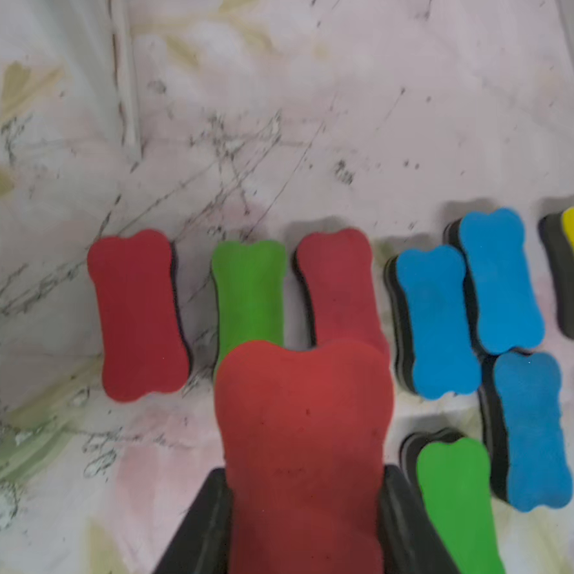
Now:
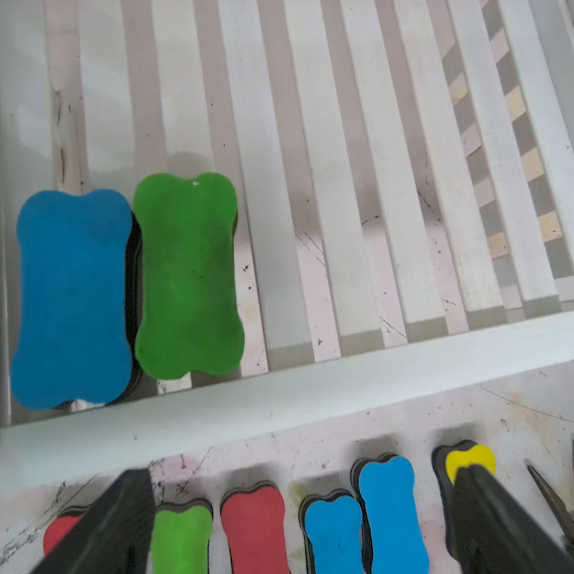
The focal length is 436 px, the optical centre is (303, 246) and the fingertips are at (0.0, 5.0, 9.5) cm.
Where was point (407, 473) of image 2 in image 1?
[517, 227]
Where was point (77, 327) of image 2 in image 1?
out of view
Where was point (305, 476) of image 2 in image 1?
[391, 235]
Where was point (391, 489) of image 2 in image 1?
[498, 243]
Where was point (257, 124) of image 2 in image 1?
out of view
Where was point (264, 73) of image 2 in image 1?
out of view
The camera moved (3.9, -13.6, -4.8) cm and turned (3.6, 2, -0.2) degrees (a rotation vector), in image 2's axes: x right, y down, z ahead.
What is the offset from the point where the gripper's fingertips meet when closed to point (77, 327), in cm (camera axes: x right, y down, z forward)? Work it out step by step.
In image 1: out of view, so can't triangulate
Depth by eye ~ 14.8 cm
Right of the camera ~ -7.7 cm
Down from the camera ~ 2.6 cm
Offset = (right, down, depth) - fingertips = (-7.7, 2.6, 14.8) - (0.0, 5.0, 9.5) = (-7.7, -2.4, 5.3) cm
Between the fingers? no
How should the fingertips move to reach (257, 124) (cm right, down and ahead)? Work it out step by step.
In image 1: out of view, so can't triangulate
Depth by eye ~ 19.5 cm
Right of the camera ~ -2.1 cm
Down from the camera ~ -5.1 cm
Offset = (right, down, depth) - fingertips = (-2.1, -5.1, 19.5) - (0.0, 5.0, 9.5) = (-2.1, -10.1, 10.0) cm
Between the fingers? no
